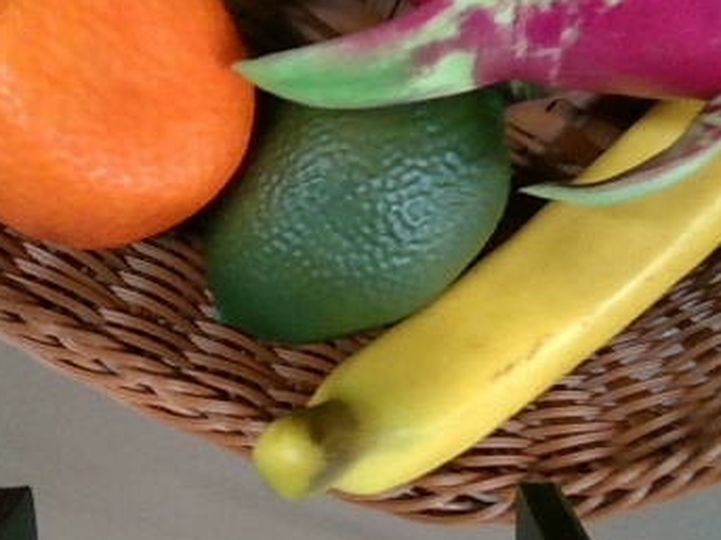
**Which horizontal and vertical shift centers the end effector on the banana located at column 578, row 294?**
Right by 0.071 metres and up by 0.033 metres

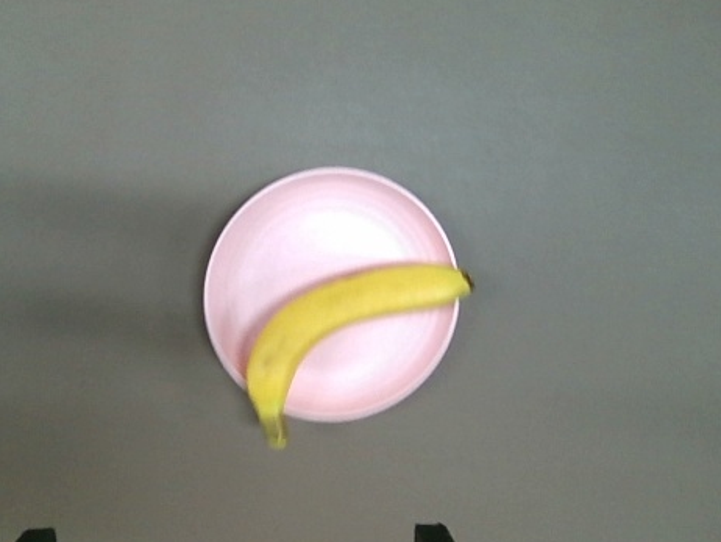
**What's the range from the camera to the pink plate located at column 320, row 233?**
0.465 metres

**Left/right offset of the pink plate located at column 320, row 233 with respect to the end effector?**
Right by 0.047 metres

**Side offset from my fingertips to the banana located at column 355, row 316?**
Right by 0.070 metres

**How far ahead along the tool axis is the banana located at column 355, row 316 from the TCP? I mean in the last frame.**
0.282 metres

